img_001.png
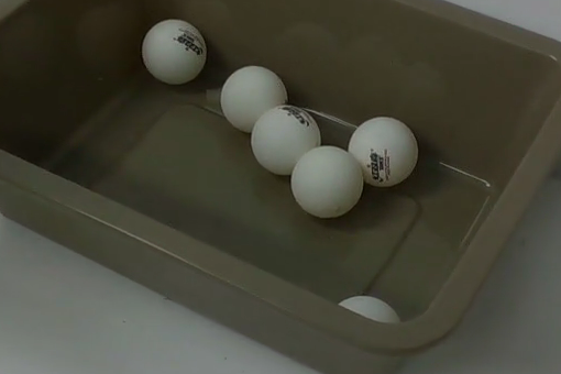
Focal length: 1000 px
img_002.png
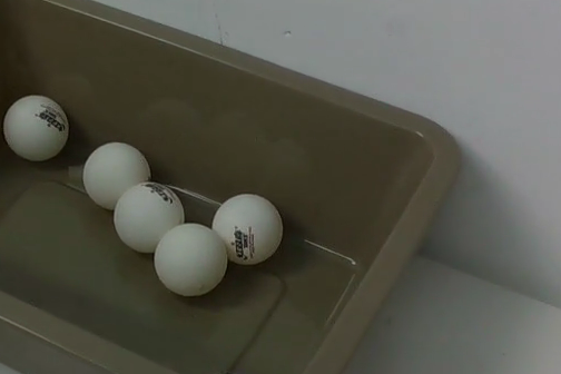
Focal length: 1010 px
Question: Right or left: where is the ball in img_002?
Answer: left

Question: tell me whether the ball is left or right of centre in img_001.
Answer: left

